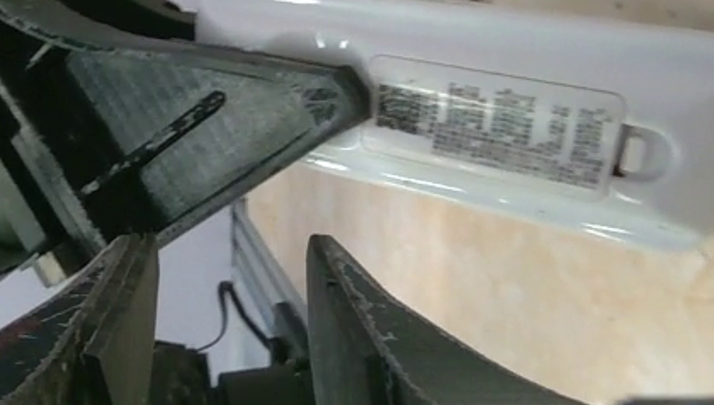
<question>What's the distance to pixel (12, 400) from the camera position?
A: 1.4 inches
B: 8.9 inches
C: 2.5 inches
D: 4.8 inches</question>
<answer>C</answer>
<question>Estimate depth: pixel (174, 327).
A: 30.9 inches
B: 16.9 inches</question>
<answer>A</answer>
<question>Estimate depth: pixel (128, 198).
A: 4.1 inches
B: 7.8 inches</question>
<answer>B</answer>
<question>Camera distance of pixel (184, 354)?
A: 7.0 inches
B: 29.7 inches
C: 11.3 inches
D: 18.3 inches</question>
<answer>D</answer>
